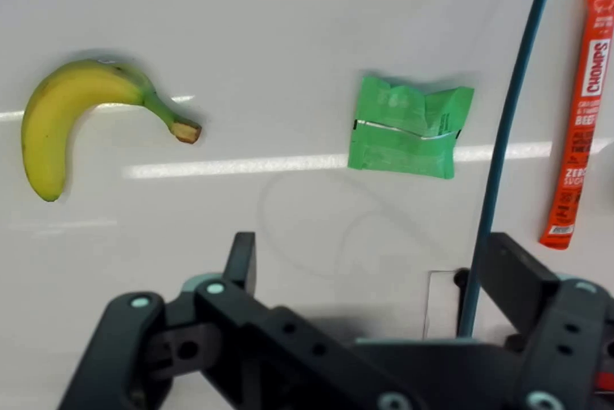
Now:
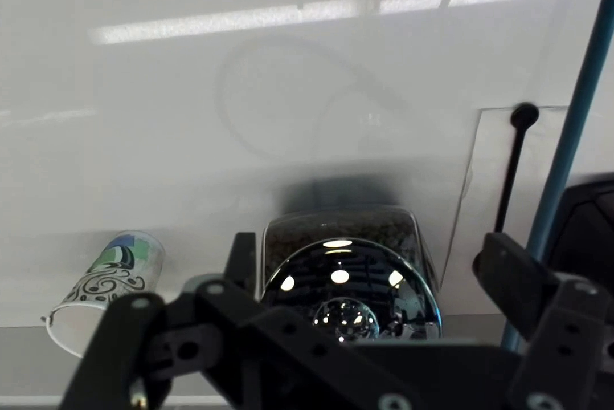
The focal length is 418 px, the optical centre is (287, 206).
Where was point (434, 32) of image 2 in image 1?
[390, 216]
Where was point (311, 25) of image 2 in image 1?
[301, 207]
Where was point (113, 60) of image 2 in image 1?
[154, 222]
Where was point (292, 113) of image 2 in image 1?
[285, 266]
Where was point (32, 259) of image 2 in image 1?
[52, 375]
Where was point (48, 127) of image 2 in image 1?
[93, 266]
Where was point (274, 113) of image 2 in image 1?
[272, 265]
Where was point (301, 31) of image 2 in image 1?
[293, 210]
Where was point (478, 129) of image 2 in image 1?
[430, 285]
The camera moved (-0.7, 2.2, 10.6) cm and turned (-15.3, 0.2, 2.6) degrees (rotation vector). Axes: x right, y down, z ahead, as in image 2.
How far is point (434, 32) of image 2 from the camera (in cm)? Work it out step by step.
In image 1: (390, 216)
Lens distortion: small
Without the rotation = (390, 216) rotated by (15.3, -0.2, -2.6) degrees = (389, 98)
Parallax in y = 98 - 32 = 66 px
Pixels from centre = 98 - 206 = -108 px
Depth = (focal length * move down - pixels from centre * move ahead) / parallax = (418 * 2.2 - (-108) * 10.6) / 66 = (919.6 - (-1144.8)) / 66 = 2064.4 / 66 = 31.3 cm
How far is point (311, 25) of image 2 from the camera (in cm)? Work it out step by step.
In image 1: (301, 207)
Lens distortion: small
Without the rotation = (301, 207) rotated by (15.3, -0.2, -2.6) degrees = (297, 92)
Parallax in y = 92 - 25 = 67 px
Pixels from centre = 92 - 206 = -114 px
Depth = (focal length * move down - pixels from centre * move ahead) / parallax = (418 * 2.2 - (-114) * 10.6) / 67 = (919.6 - (-1208.4)) / 67 = 2128 / 67 = 31.8 cm
